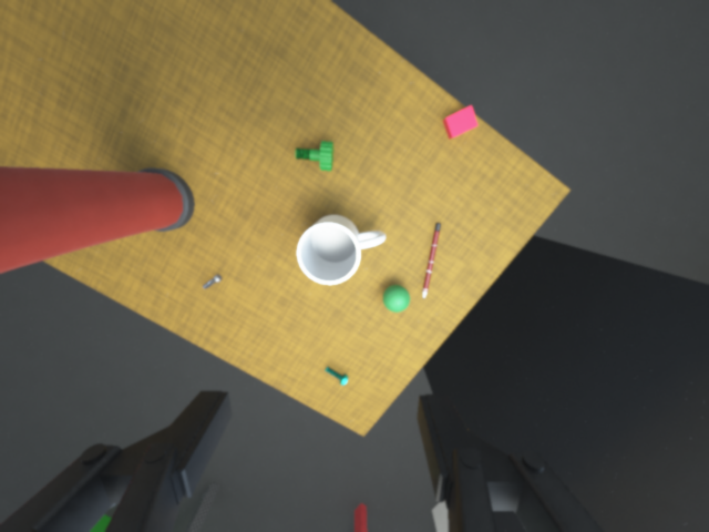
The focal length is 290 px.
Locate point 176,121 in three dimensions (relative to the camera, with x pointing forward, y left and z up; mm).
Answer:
(408, 250, 203)

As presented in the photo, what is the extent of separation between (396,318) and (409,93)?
33.5 cm

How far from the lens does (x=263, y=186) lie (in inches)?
16.96

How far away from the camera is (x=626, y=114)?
3.993ft

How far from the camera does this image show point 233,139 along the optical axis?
41.4 centimetres

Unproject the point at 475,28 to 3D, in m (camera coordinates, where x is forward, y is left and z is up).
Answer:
(1.140, -0.475, 0.931)

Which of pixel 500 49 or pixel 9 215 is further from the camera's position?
pixel 500 49

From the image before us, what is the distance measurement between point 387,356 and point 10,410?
2398 mm

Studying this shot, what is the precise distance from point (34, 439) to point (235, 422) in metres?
1.20

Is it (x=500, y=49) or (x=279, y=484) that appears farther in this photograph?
(x=279, y=484)

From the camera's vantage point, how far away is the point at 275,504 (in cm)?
182.1

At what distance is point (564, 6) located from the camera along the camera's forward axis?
1.12m

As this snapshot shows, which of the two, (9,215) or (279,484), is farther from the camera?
(279,484)

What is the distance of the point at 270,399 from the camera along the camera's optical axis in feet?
5.29

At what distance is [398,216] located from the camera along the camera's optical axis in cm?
44.1

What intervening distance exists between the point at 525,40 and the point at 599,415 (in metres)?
1.35

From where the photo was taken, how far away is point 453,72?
118.1 cm

